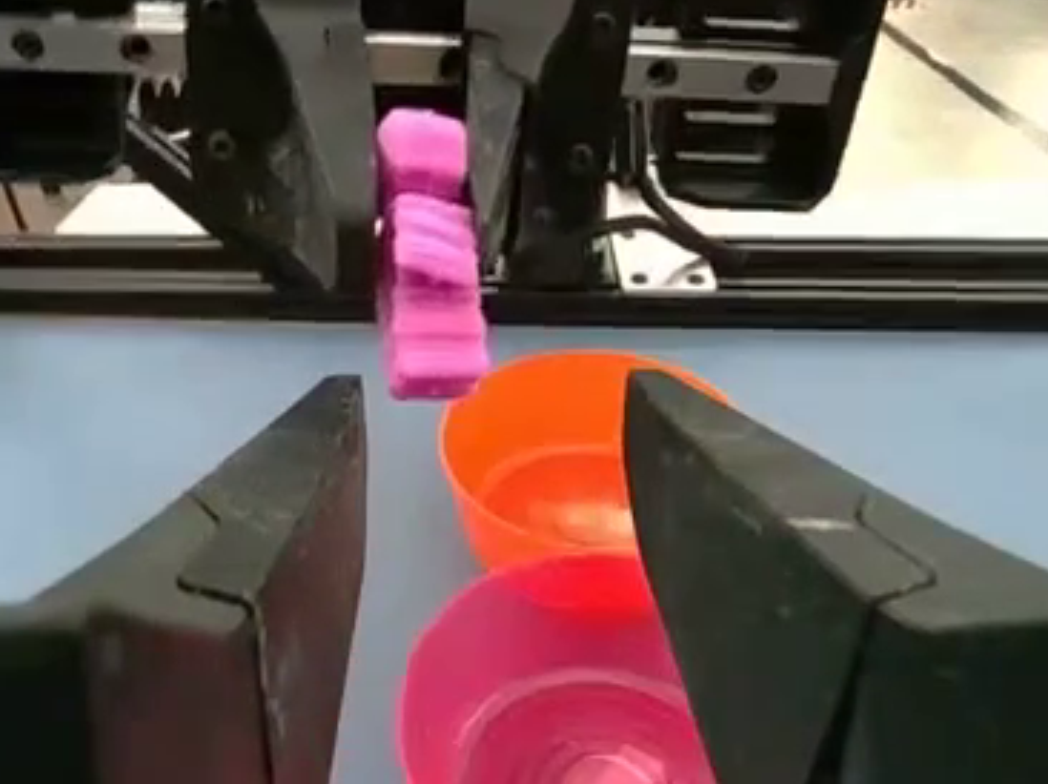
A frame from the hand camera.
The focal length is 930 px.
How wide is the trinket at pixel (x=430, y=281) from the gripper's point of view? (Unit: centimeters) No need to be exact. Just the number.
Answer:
1
